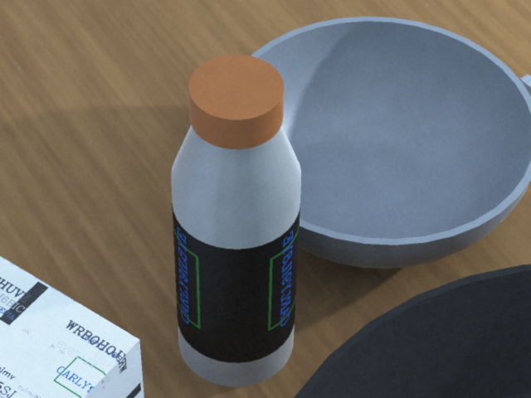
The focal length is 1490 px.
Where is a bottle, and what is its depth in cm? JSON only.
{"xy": [236, 224], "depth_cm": 48.4}
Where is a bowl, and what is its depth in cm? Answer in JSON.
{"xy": [400, 138], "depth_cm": 63.3}
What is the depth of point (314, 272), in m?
0.588
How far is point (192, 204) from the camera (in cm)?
48.5
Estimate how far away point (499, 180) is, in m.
0.599
